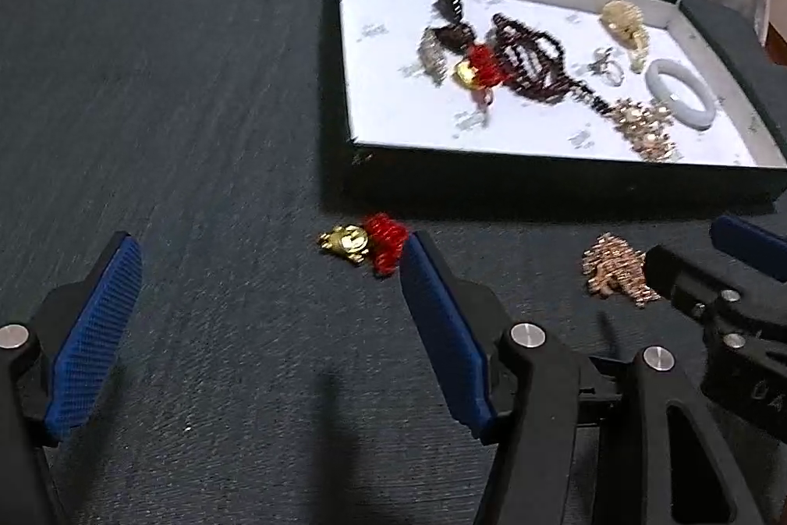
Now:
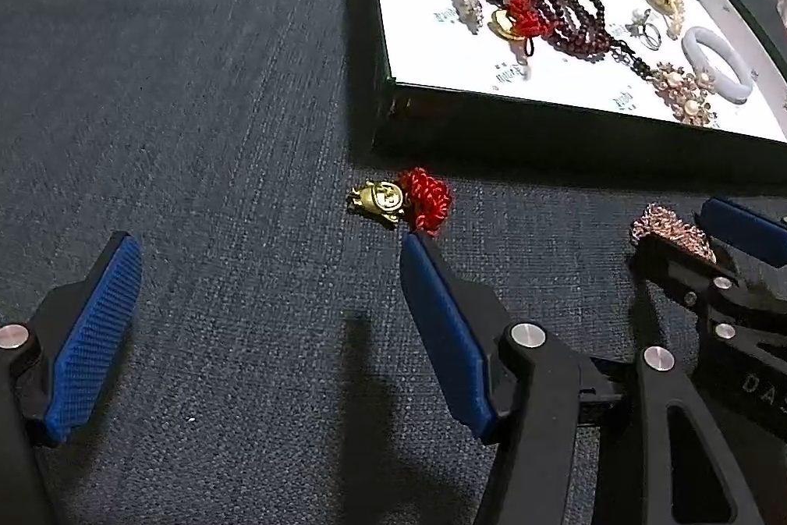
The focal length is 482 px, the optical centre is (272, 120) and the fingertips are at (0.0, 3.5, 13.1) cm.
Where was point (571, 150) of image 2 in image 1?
[523, 191]
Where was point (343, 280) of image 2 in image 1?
[315, 311]
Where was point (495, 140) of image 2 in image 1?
[450, 186]
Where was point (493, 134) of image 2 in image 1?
[447, 181]
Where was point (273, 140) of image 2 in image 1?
[253, 192]
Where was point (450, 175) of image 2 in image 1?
[409, 218]
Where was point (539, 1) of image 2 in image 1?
[501, 49]
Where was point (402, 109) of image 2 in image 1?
[366, 162]
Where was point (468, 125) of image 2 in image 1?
[427, 173]
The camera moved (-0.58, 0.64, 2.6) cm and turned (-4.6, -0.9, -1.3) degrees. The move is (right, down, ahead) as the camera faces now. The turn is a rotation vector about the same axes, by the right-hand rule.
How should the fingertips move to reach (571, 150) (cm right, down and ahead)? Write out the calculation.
Match in image 1: (523, 191)
Lens distortion: too large to triangulate
Depth: about 16.9 cm
Right of the camera: about 12.2 cm
Down from the camera: about 1.2 cm
From the fingertips = (right, down, depth) - fingertips = (12.2, 1.2, 16.9) - (0.0, 3.5, 13.1) = (12.2, -2.3, 3.8) cm
Between the fingers? no
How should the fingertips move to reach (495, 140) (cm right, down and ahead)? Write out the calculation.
Match in image 1: (450, 186)
Lens distortion: too large to triangulate
Depth: about 17.1 cm
Right of the camera: about 8.6 cm
Down from the camera: about 0.8 cm
From the fingertips = (right, down, depth) - fingertips = (8.6, 0.8, 17.1) - (0.0, 3.5, 13.1) = (8.6, -2.7, 4.0) cm
Between the fingers? no
